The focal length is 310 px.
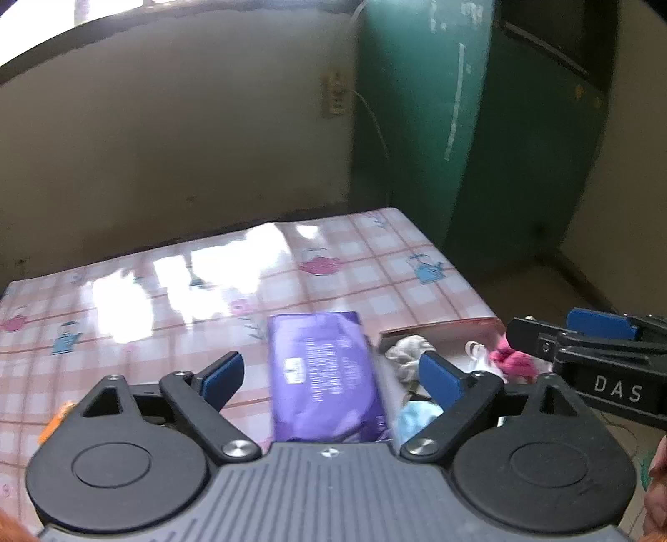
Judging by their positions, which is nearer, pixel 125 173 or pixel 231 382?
pixel 231 382

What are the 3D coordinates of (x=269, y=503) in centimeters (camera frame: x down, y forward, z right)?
(3.9, 4.4, -1.1)

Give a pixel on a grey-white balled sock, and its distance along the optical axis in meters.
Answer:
(406, 350), 0.332 meters

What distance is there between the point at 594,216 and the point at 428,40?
95.6cm

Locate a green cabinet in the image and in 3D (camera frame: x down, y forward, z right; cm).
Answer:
(479,138), at (-32.9, 59.3, 32.9)

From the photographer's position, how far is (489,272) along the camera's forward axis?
994 mm

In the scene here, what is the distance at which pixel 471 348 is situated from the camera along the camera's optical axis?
1.087ft

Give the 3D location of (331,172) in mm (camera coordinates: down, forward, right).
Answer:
(-447, 1199, -10)

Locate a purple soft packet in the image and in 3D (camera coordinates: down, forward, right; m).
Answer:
(323, 375), at (0.080, 0.262, -0.009)

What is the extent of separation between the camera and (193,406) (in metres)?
0.075

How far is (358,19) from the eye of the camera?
0.796m

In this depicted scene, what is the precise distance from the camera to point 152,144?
2.699 ft

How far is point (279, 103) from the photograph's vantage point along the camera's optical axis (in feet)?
3.038

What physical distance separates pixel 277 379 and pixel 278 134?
0.973m

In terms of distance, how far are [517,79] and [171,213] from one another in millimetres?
1156

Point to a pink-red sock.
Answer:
[515, 360]

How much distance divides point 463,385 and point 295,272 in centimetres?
39.0

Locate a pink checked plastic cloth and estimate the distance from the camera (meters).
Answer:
(166, 284), 0.434 meters

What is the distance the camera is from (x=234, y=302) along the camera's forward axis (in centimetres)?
42.0

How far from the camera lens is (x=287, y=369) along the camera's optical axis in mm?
266

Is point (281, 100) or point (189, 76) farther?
point (281, 100)

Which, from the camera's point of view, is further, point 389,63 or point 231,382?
point 389,63

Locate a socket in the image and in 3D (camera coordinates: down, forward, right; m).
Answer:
[335,97], at (-0.626, 0.913, 0.007)
